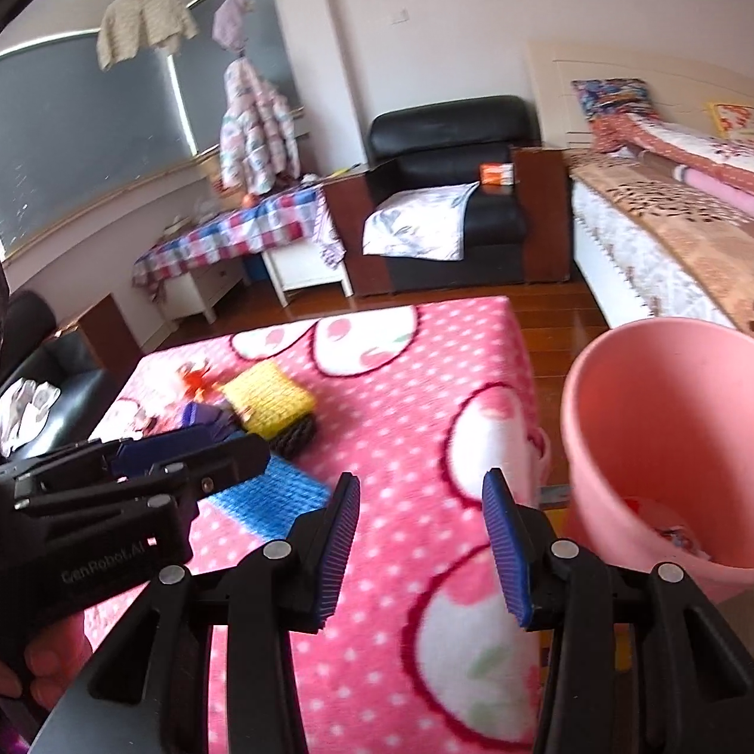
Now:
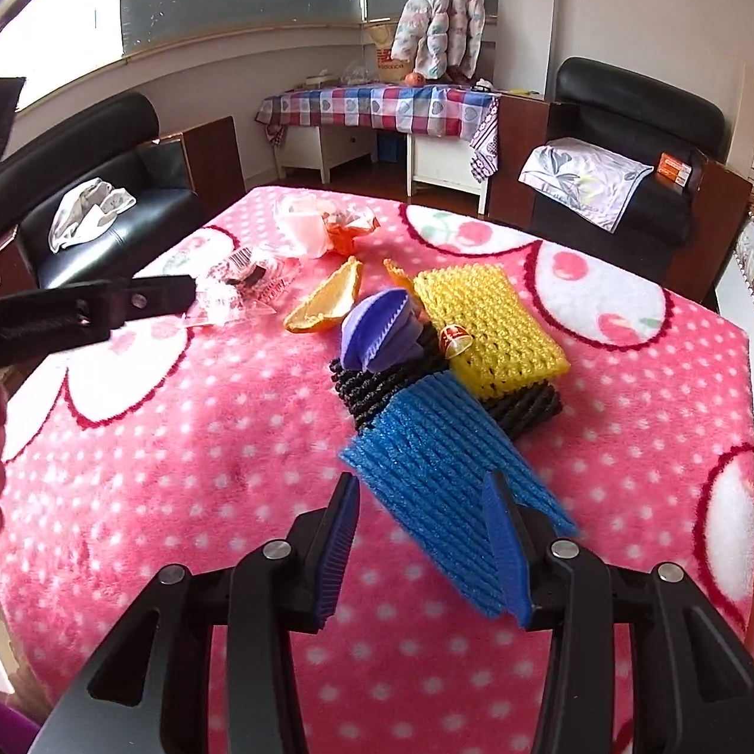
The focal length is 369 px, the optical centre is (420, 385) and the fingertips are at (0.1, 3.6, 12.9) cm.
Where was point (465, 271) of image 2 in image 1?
[253, 370]
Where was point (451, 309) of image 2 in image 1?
[245, 398]
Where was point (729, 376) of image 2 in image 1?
[475, 341]
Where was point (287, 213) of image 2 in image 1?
[160, 374]
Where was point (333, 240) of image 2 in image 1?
[188, 383]
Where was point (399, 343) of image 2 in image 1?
[210, 428]
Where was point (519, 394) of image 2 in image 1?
[286, 430]
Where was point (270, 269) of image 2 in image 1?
[160, 416]
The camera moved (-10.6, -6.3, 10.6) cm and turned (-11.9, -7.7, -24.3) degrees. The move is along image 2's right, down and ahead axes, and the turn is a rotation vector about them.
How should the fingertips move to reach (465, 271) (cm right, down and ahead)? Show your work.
Match in image 1: (253, 370)
Lens distortion: too large to triangulate
Depth by eye ≈ 20.2 cm
Right of the camera ≈ 2.6 cm
Down from the camera ≈ -6.5 cm
Offset = (right, down, depth) - fingertips = (2.6, -6.5, 20.2) - (0.1, 3.6, 12.9) = (2.5, -10.1, 7.3) cm
Would the fingertips close on that exact spot? no
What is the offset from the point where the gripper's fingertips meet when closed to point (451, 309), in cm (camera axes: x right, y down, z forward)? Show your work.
Match in image 1: (245, 398)
Lens distortion: too large to triangulate
Depth by eye ≈ 18.6 cm
Right of the camera = (x - centre x) * depth / focal length = (451 - 420) * 18.6 / 369 = 1.6 cm
Down from the camera = (y - centre y) * depth / focal length = (309 - 385) * 18.6 / 369 = -3.8 cm
Offset = (right, down, depth) - fingertips = (1.6, -3.8, 18.6) - (0.1, 3.6, 12.9) = (1.5, -7.4, 5.7) cm
Would the fingertips close on that exact spot? no
